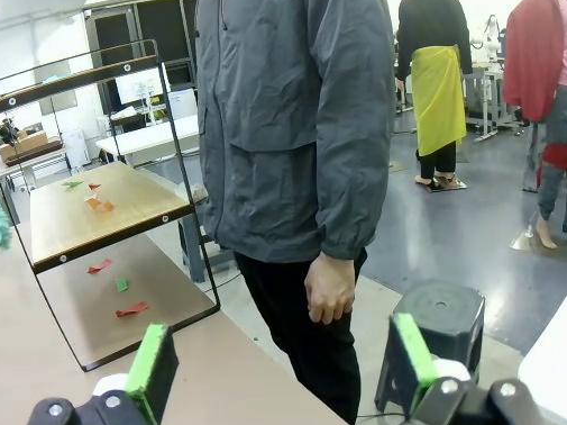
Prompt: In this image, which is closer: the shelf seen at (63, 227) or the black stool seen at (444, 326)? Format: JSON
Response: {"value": "shelf"}

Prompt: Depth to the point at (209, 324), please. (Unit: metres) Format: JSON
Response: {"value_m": 0.522}

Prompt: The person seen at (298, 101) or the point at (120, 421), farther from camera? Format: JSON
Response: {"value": "person seen at (298, 101)"}

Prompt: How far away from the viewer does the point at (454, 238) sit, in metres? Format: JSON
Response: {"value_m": 2.279}

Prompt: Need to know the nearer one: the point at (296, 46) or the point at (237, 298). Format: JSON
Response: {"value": "point at (296, 46)"}

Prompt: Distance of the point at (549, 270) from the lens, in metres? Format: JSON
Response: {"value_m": 1.778}

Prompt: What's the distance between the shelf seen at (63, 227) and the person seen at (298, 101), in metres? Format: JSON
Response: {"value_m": 0.376}

